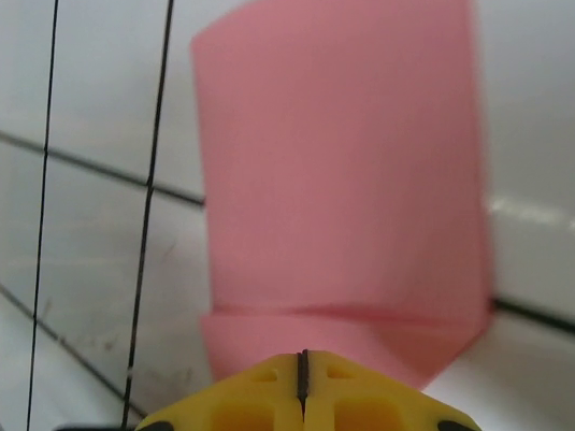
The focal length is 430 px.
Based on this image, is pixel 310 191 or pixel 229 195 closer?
pixel 310 191

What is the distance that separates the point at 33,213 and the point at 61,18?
109 millimetres

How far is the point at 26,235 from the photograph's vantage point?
0.257 m

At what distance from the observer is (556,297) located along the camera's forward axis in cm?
8.8

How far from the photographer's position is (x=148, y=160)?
17.7 cm

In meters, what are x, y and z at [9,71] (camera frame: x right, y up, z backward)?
(-0.173, 0.090, -0.265)

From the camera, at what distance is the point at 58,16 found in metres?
0.222

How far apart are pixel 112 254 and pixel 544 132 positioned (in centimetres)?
17.7

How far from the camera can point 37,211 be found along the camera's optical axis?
0.807 ft

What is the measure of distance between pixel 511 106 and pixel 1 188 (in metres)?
0.302

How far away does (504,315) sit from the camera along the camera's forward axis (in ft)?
0.311

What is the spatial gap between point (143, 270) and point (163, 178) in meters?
0.041

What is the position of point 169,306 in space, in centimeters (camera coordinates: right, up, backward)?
(-4.8, -3.7, -17.1)

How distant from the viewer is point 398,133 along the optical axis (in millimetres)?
109

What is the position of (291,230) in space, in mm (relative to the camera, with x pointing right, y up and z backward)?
(1, -5, -132)

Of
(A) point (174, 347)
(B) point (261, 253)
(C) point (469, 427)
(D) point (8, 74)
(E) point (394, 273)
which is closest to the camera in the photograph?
(C) point (469, 427)

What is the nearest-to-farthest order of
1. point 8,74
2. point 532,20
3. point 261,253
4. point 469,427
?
point 469,427, point 532,20, point 261,253, point 8,74

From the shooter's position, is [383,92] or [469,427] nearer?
[469,427]

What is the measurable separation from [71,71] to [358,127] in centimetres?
16.9

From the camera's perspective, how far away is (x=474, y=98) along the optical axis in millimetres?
97

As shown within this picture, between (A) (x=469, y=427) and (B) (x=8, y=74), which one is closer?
(A) (x=469, y=427)

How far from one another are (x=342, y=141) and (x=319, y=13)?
0.038 m

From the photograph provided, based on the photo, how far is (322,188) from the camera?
4.88 inches
